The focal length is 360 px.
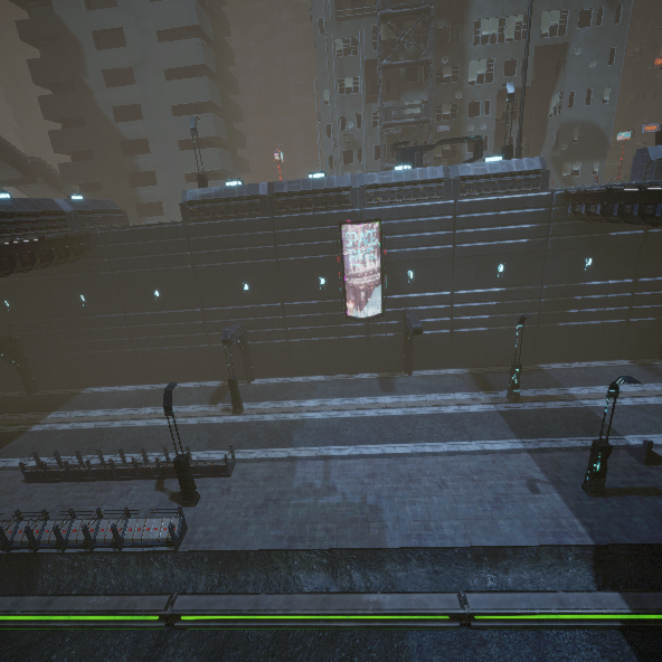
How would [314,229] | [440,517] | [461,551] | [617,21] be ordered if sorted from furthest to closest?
1. [617,21]
2. [314,229]
3. [440,517]
4. [461,551]

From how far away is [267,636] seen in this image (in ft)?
39.3

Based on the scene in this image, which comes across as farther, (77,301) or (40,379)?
(40,379)

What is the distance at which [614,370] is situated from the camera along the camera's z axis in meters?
24.8

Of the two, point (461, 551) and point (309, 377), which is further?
point (309, 377)

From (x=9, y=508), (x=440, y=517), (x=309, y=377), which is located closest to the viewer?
(x=440, y=517)

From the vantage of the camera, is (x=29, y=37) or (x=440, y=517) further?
(x=29, y=37)

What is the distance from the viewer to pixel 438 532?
14.0m

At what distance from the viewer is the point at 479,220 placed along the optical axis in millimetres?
23283

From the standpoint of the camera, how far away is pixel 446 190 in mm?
23054

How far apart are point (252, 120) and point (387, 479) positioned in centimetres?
6342

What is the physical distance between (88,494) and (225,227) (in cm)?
1704

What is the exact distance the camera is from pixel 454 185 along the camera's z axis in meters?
22.9

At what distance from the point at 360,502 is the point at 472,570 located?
477cm

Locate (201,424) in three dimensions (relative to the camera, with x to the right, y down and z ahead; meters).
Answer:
(-8.13, 5.86, 22.42)

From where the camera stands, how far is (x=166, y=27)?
105 feet

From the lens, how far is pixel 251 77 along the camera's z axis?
5955 centimetres

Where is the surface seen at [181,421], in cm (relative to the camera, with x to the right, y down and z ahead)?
(-963, 579, 2296)

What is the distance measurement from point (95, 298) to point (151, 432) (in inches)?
456

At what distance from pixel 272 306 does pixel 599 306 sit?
22828mm

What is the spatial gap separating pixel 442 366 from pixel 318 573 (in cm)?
1741

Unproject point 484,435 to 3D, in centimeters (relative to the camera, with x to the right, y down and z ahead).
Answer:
(823, 559, 1932)

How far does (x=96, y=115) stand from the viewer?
34719 millimetres
